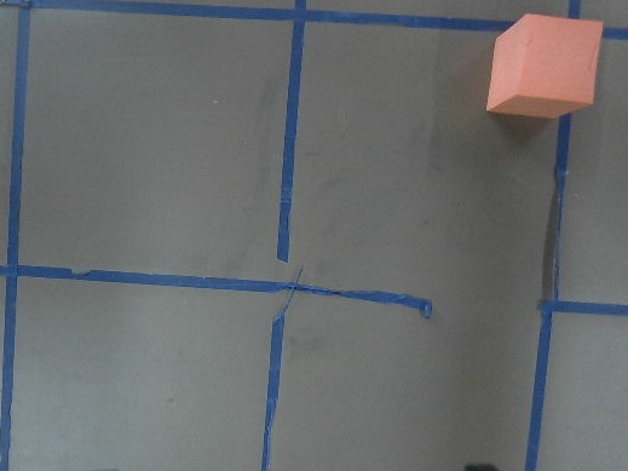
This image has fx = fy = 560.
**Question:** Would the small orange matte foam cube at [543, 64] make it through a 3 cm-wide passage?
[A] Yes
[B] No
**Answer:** [B] No

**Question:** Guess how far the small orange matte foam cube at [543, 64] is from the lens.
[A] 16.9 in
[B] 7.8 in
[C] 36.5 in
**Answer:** [A] 16.9 in

